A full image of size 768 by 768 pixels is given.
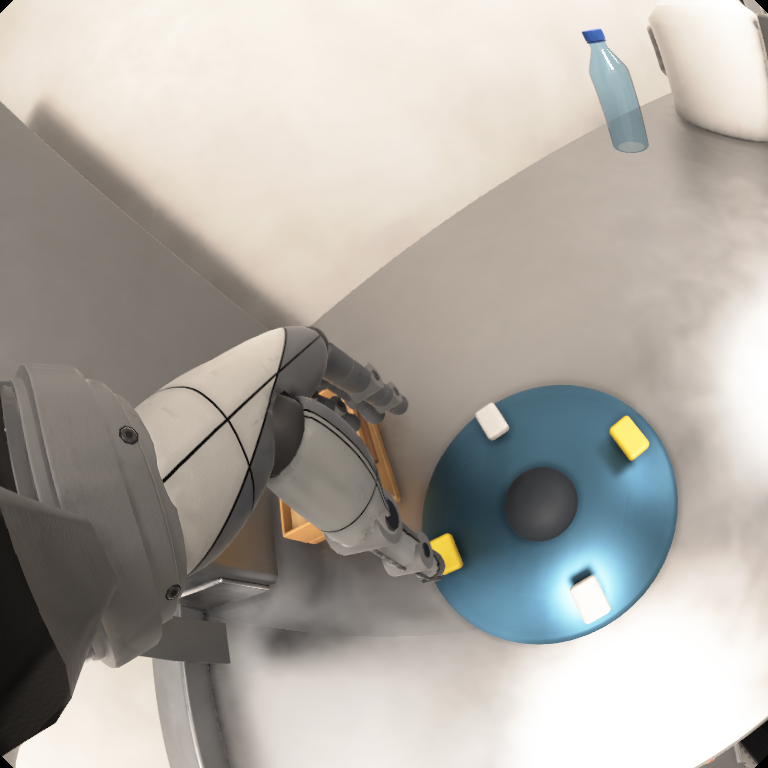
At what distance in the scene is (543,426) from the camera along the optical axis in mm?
221

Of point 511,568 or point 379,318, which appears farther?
point 379,318

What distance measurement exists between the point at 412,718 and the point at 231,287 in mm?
974

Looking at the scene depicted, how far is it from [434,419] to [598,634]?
0.245m

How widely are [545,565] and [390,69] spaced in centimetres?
96.4

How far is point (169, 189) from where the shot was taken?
581mm

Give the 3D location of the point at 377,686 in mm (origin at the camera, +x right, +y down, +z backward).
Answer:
(-6, 266, -194)

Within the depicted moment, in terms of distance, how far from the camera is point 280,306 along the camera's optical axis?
90.7 centimetres

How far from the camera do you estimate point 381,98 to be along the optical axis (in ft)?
1.888

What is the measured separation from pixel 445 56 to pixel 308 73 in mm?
355

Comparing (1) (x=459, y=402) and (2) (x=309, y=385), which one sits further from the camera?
(1) (x=459, y=402)

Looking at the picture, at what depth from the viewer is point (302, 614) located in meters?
0.277

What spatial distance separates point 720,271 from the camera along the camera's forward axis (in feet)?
0.596

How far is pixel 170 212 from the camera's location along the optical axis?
0.622 meters

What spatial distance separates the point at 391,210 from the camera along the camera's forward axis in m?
0.797

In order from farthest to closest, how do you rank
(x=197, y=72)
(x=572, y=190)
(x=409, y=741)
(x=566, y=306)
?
(x=197, y=72)
(x=572, y=190)
(x=566, y=306)
(x=409, y=741)

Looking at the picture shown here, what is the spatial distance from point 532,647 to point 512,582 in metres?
0.061

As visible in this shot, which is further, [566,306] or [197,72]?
[197,72]

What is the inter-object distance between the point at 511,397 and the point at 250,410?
0.754 feet

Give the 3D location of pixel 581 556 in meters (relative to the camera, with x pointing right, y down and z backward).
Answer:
(0.126, 0.110, -0.157)

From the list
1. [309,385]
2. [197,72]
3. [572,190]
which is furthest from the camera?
[197,72]

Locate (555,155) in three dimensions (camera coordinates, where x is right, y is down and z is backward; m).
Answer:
(0.320, -0.426, -0.433)

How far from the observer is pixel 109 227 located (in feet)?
1.203
